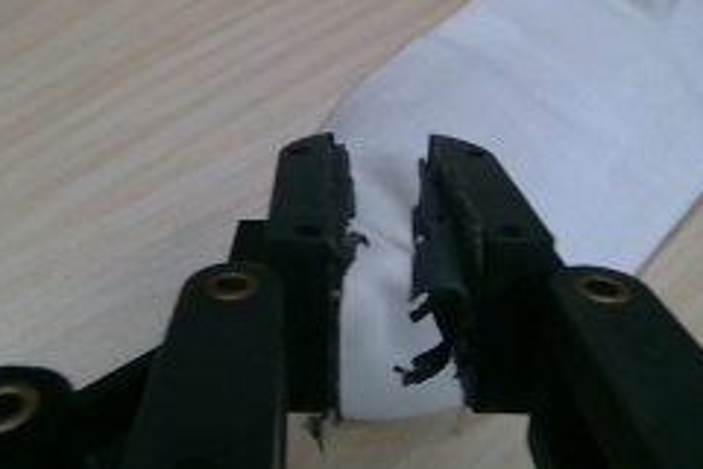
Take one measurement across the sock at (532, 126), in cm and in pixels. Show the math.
Actual span ≈ 8.2 cm
Endpoints: (446, 20), (642, 261)
Span in the image = √((642 − 446)² + (261 − 20)²) = 311 px
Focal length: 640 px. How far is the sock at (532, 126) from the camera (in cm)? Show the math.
Distance from the camera = focal length × actual span / span in the image = 640 × 8.2 / 311 = 16.9 cm
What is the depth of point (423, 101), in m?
0.17
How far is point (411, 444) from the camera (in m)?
0.12
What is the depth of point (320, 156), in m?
0.10
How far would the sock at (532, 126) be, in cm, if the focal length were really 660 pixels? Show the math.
Distance from the camera = focal length × actual span / span in the image = 660 × 8.2 / 311 = 17.4 cm
